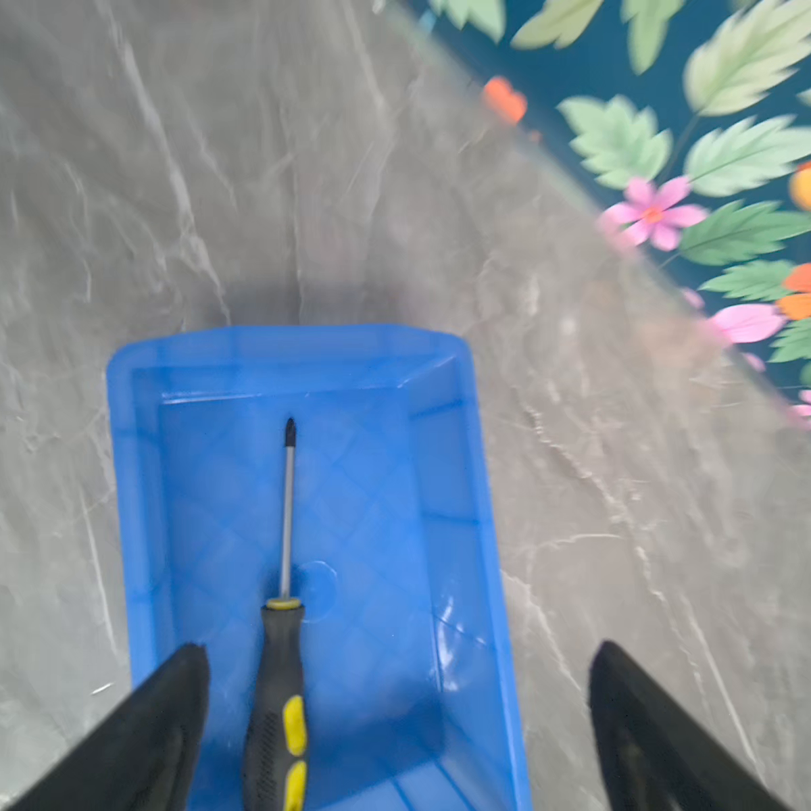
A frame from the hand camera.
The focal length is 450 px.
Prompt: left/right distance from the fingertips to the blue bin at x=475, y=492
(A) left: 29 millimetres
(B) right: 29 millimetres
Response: B

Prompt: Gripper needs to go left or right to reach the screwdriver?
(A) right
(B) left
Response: B

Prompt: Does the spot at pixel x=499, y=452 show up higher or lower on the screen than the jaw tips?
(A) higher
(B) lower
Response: A

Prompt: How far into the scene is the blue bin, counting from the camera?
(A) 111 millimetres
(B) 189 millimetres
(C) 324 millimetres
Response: B

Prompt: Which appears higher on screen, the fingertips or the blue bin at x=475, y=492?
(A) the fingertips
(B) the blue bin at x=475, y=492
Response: B

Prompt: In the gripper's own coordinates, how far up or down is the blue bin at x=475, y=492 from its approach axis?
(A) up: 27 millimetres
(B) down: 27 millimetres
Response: B

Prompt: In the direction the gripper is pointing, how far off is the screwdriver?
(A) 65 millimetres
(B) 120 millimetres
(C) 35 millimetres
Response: A

